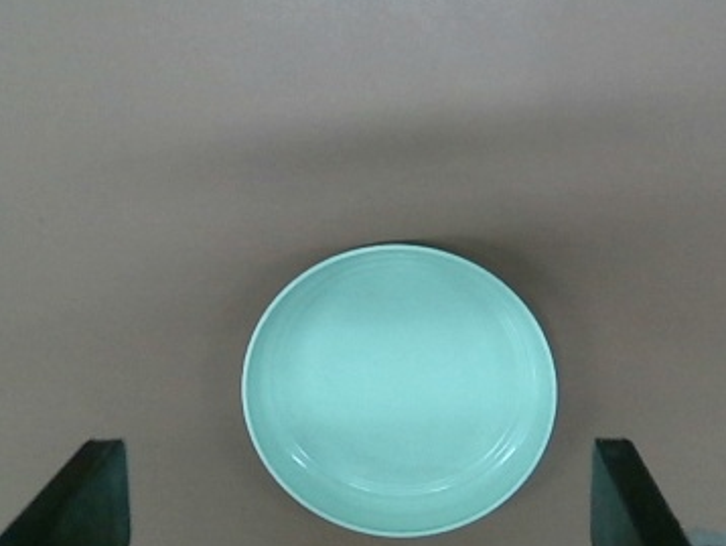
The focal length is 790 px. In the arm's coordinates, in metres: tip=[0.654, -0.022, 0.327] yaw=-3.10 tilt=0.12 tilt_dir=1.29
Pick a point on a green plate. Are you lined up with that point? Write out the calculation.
Green plate: at (398, 368)
Spot straight below the gripper: (414, 154)
Gap right in the image ≈ -0.014 m
Gap up in the image ≈ -0.140 m
Image right, in the arm's axes = (cos(yaw), sin(yaw)) = (cos(-3.10), sin(-3.10)) = (-0.999, -0.042)
Image up, in the arm's axes = (-sin(yaw), cos(yaw)) = (0.042, -0.999)
Move = gap right × image right + gap up × image up = -0.014 × (-0.999, -0.042) + (-0.140) × (0.042, -0.999) = (0.008, 0.140) m
Goal = tip + move = (0.654, -0.022) + (0.008, 0.140) = (0.662, 0.118) m
Length of the move = √(0.008² + 0.140²) = 0.140 m
Lined up (within 0.02 m)? 0.140 ≥ 0.02, so no
